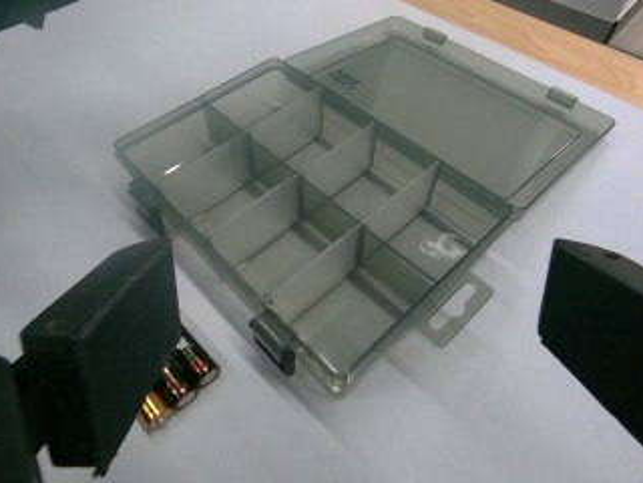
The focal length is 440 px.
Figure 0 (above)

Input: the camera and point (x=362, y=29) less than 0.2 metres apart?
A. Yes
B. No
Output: B
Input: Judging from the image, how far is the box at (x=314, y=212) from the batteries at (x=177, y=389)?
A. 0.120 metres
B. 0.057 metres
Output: A
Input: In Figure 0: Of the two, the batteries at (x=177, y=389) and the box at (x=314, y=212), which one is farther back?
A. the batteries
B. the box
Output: B
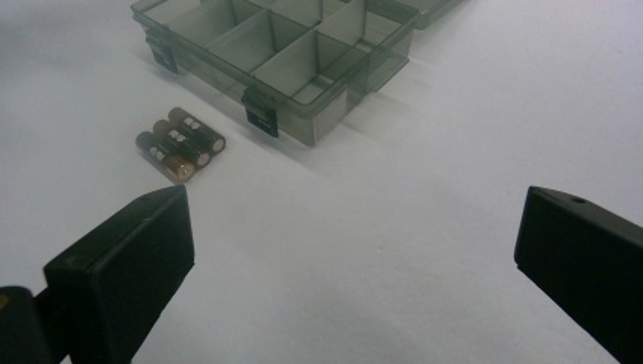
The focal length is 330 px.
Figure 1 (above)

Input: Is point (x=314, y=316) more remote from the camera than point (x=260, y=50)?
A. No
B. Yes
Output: A
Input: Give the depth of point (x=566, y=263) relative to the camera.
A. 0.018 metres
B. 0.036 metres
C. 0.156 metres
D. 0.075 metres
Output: D
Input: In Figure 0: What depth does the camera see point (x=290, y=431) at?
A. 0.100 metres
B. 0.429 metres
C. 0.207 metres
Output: C
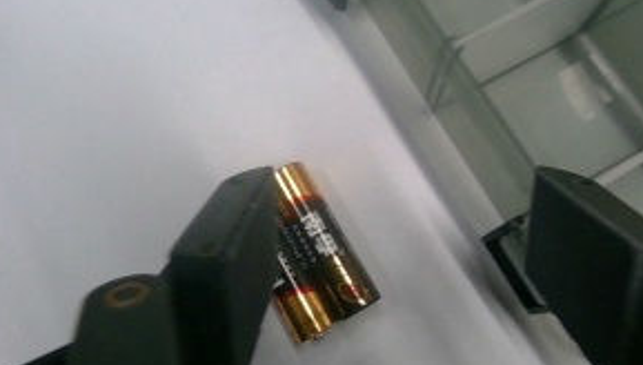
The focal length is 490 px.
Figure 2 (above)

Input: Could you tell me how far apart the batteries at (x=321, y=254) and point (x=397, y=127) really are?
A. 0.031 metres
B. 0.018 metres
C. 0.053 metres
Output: C
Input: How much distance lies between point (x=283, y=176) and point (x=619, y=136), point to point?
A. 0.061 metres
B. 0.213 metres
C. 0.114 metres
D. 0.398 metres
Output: C
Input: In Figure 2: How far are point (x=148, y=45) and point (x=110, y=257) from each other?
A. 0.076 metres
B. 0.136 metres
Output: A
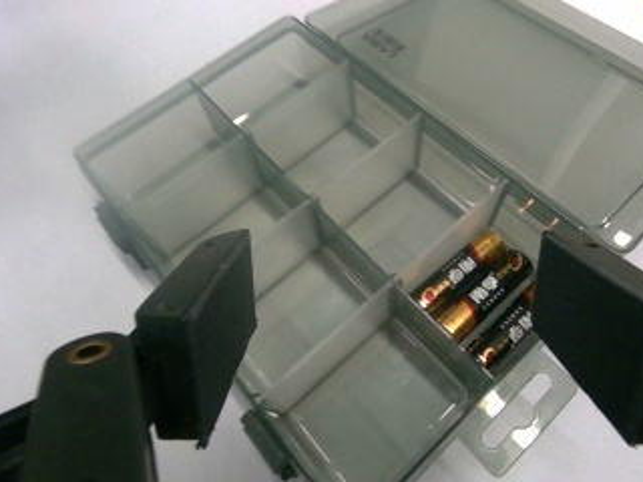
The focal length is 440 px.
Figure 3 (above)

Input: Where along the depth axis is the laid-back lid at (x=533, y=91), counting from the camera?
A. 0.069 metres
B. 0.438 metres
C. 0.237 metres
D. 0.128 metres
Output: C
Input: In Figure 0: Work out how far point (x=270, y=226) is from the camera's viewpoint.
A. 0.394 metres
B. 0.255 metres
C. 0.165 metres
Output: B
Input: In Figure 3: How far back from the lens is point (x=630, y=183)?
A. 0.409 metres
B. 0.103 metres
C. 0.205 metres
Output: C
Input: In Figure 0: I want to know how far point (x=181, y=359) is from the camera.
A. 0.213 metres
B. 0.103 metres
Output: A
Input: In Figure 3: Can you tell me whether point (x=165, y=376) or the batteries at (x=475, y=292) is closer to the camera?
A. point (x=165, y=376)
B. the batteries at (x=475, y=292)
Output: A
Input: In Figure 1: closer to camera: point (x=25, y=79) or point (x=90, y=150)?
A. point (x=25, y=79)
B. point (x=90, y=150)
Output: B
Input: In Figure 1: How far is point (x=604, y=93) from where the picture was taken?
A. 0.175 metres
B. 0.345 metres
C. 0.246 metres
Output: C
